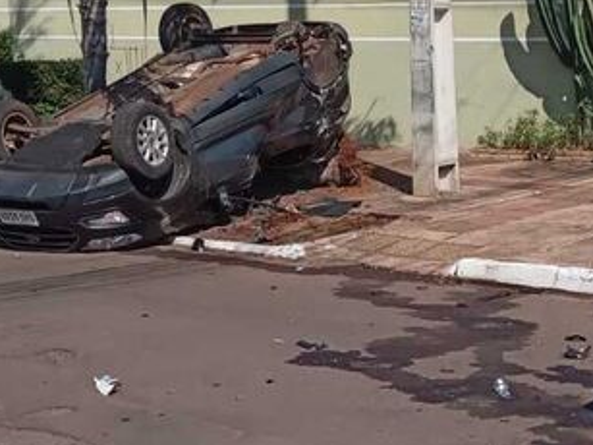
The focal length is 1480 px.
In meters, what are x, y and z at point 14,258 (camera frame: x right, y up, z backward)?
(-2.35, -0.31, -12.92)

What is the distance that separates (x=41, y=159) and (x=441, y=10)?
13.1 feet

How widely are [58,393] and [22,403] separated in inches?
9.6

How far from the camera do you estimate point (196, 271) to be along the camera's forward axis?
39.4 ft

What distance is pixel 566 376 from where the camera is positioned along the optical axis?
26.1 ft

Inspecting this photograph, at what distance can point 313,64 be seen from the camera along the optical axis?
14.5 meters

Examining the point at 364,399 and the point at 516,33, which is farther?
the point at 516,33

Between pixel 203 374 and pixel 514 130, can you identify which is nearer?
pixel 203 374

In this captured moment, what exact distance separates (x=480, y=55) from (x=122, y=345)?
1076 cm

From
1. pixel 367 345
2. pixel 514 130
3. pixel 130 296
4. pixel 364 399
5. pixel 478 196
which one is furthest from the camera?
pixel 514 130

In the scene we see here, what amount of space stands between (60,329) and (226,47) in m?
5.35

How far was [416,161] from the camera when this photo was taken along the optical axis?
14547 millimetres

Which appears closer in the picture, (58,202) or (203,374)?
(203,374)

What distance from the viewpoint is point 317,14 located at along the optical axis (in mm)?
21007

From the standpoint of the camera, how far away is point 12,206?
508 inches

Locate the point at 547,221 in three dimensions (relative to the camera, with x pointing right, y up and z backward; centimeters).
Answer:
(220, 1, -1284)

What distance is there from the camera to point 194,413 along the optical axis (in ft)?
24.6

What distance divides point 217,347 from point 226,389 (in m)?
1.11

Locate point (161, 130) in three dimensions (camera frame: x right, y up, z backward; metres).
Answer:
(-1.11, 0.77, -12.65)

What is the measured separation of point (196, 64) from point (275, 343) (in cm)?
553

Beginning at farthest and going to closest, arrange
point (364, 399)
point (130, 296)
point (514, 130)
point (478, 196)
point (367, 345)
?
1. point (514, 130)
2. point (478, 196)
3. point (130, 296)
4. point (367, 345)
5. point (364, 399)

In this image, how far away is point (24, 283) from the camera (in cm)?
1162

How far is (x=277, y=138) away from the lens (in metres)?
13.8
